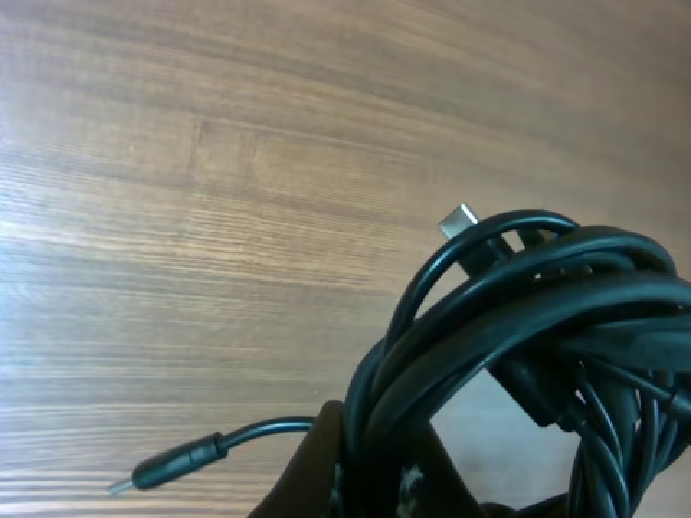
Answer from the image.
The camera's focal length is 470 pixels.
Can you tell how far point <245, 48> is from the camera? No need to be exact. about 13 inches
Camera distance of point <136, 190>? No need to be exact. about 12 inches
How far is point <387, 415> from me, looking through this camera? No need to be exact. about 3 inches
